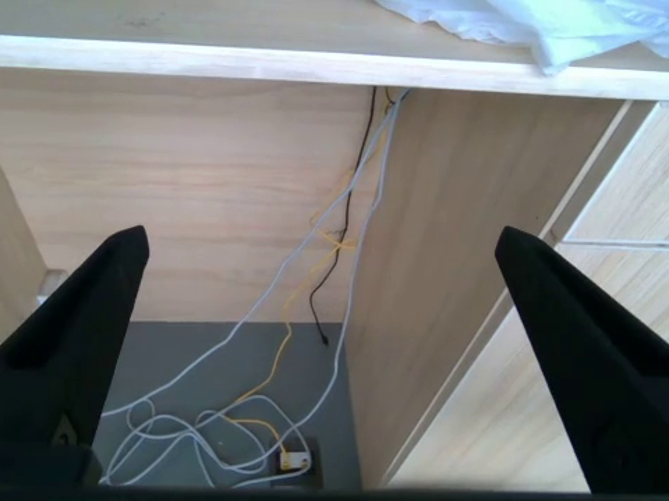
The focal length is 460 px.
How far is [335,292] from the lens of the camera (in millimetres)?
1218

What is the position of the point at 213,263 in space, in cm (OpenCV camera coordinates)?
(-29.1, 3.4, 112.0)

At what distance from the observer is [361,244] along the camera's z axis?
1.089m

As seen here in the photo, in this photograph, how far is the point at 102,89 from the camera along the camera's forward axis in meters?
0.792

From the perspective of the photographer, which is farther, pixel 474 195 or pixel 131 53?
pixel 474 195

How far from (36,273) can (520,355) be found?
1002 millimetres

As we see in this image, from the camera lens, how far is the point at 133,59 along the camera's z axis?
24.3 cm

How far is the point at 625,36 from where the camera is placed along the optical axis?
0.250 meters

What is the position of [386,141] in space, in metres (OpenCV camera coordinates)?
(0.096, -0.201, 0.888)

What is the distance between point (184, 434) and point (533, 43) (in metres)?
1.078

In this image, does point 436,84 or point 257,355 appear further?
point 257,355

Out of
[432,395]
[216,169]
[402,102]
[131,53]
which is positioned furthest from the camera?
[216,169]

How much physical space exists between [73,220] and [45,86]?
31.2cm

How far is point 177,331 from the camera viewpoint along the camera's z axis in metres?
1.245

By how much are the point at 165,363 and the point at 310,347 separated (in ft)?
1.249

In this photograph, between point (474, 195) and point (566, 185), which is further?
point (474, 195)

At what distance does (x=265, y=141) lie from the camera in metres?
0.896

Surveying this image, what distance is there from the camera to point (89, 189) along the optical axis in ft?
3.070

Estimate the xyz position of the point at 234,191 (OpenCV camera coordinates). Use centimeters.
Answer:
(-20.8, -12.2, 97.3)

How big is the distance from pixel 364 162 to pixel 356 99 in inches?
4.86

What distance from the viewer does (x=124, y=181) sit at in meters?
0.930

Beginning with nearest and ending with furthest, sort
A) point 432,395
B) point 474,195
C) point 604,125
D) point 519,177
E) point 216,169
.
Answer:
point 604,125, point 519,177, point 474,195, point 432,395, point 216,169

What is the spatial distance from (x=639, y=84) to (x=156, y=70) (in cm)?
27.1
